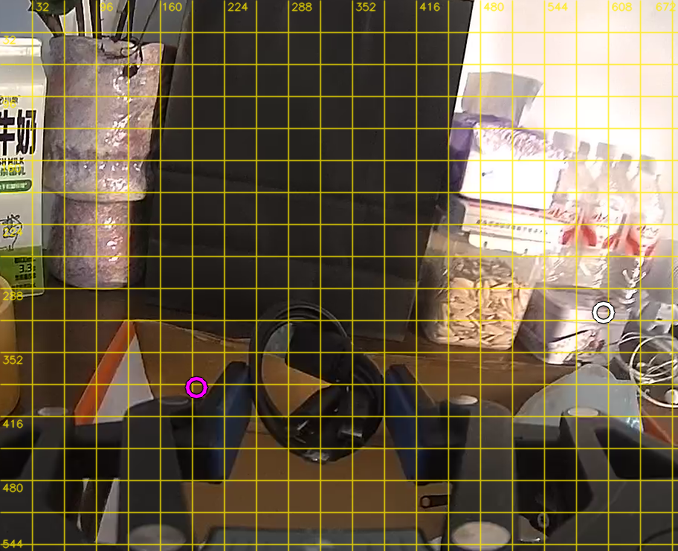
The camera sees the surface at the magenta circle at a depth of thirty-four centimetres.
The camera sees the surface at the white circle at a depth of fifty-four centimetres.
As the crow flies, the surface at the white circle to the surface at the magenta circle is forty-two centimetres.
